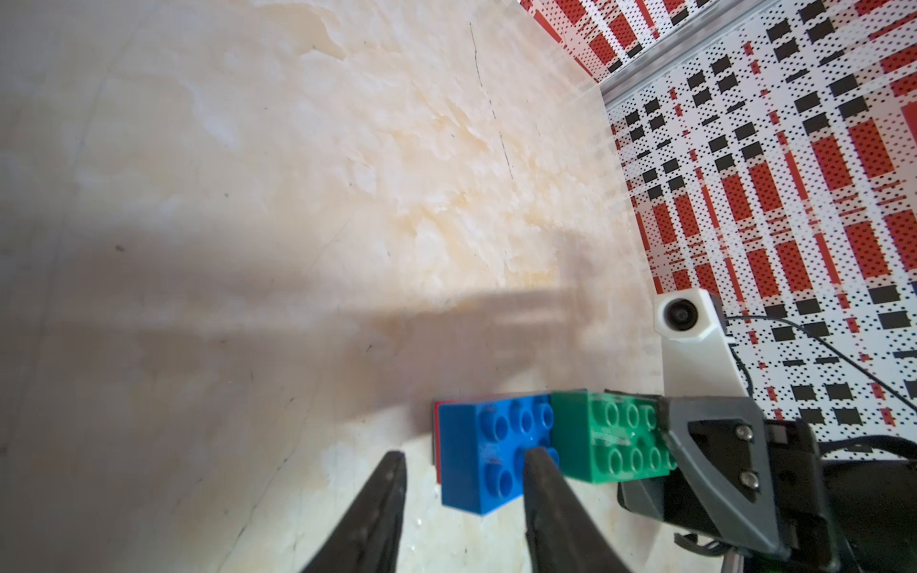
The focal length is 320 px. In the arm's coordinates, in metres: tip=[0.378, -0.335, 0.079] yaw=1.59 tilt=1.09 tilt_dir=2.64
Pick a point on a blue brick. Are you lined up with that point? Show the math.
Blue brick: pixel (488, 430)
Spot straight below the gripper: (357, 455)
Gap right in the picture ≈ 0.016 m
Gap up in the picture ≈ 0.009 m
Picture right, in the arm's axes = (cos(yaw), sin(yaw)) = (cos(1.59), sin(1.59)) = (-0.019, 1.000)
Picture up, in the arm's axes = (-sin(yaw), cos(yaw)) = (-1.000, -0.019)
Move = gap right × picture right + gap up × picture up = 0.016 × (-0.019, 1.000) + 0.009 × (-1.000, -0.019) = (-0.009, 0.016) m
Target = tip + move = (0.378, -0.335) + (-0.009, 0.016) = (0.369, -0.319) m
Length of the move = √((-0.009)² + 0.016²) = 0.018 m
Lined up (within 0.02 m)? 0.018 < 0.02, so yes
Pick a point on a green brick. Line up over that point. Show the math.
Green brick: pixel (606, 436)
Spot straight below the gripper: (357, 455)
Gap right in the picture ≈ 0.070 m
Gap up in the picture ≈ 0.007 m
Picture right, in the arm's axes = (cos(yaw), sin(yaw)) = (cos(1.59), sin(1.59)) = (-0.019, 1.000)
Picture up, in the arm's axes = (-sin(yaw), cos(yaw)) = (-1.000, -0.019)
Move = gap right × picture right + gap up × picture up = 0.070 × (-0.019, 1.000) + 0.007 × (-1.000, -0.019) = (-0.008, 0.070) m
Target = tip + move = (0.378, -0.335) + (-0.008, 0.070) = (0.370, -0.265) m
Length of the move = √((-0.008)² + 0.070²) = 0.070 m
Already lined up (within 0.02 m)? 0.070 ≥ 0.02, so no
